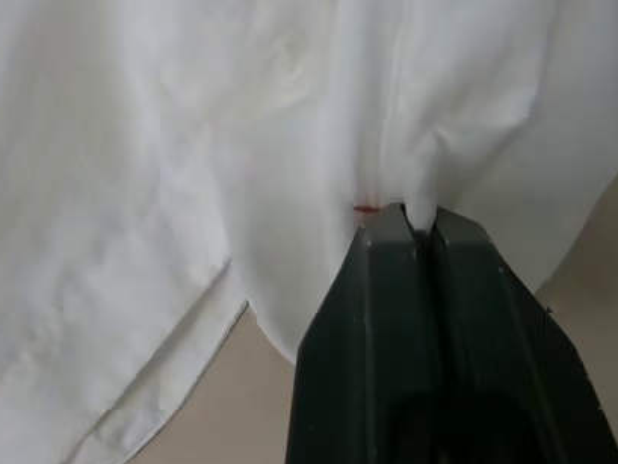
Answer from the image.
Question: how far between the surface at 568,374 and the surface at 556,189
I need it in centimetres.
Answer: Approx. 4.8 cm.

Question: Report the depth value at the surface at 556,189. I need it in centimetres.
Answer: Approx. 10.1 cm.

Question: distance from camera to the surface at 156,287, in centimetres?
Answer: Approx. 14.9 cm.

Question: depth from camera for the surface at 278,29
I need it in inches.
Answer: Approx. 4.6 in.

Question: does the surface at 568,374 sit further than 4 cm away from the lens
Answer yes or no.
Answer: Yes.

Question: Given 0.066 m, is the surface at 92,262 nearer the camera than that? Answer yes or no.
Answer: No.

